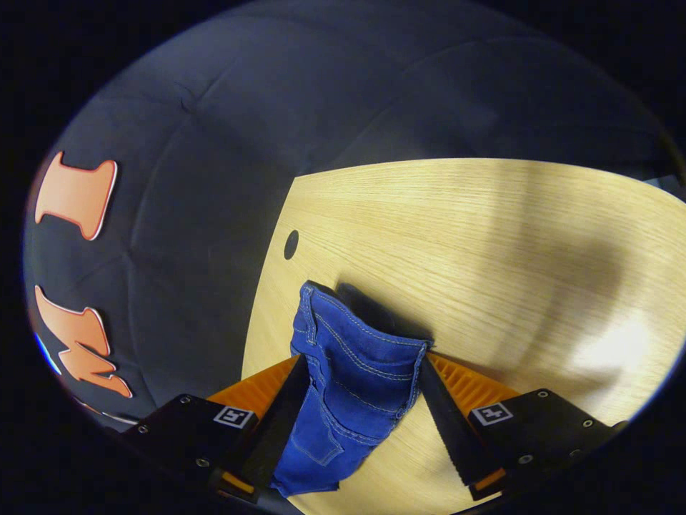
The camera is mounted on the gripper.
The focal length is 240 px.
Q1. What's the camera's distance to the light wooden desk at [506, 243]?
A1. 10.1 centimeters

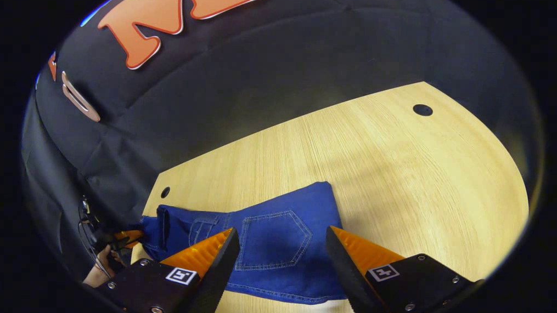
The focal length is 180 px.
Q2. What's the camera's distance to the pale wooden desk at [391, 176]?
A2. 25.9 centimeters

